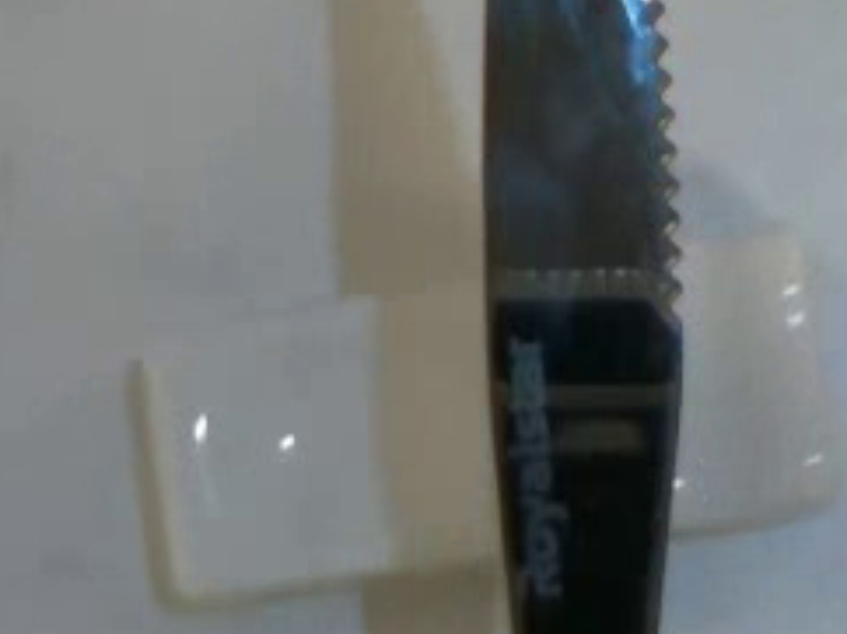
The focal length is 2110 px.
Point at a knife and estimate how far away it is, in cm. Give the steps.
Location: (586, 334)
Edge pixels: (489, 246), (671, 242)
Apparent span = √((671 - 489)² + (246 - 242)²) = 182 px
True span ≈ 1.3 cm
Distance from the camera = focal length × true span / apparent span = 2110 × 1.3 / 182 = 15.1 cm
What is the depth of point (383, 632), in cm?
24.9
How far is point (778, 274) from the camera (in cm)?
23.0
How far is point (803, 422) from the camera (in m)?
0.230
